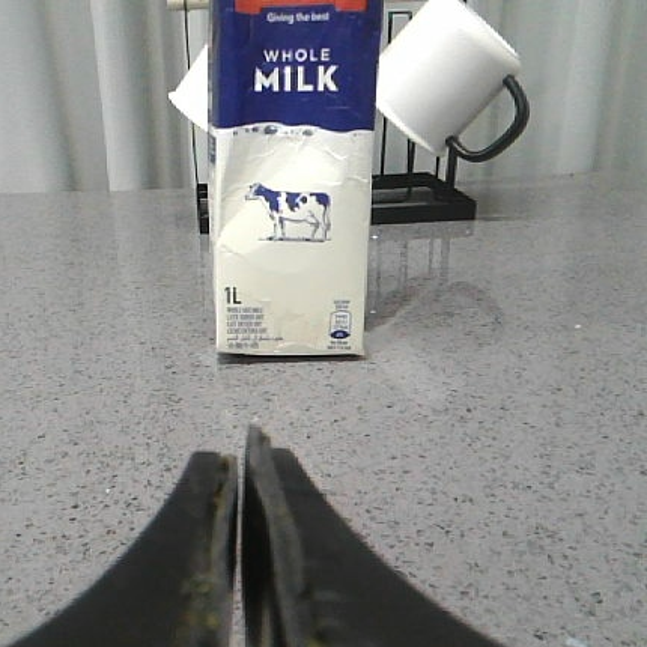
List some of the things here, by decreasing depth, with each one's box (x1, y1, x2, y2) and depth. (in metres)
1. black mug rack: [194, 11, 530, 233], 0.662 m
2. white mug: [169, 45, 209, 132], 0.536 m
3. white mug: [376, 0, 528, 163], 0.523 m
4. milk carton: [209, 0, 382, 355], 0.315 m

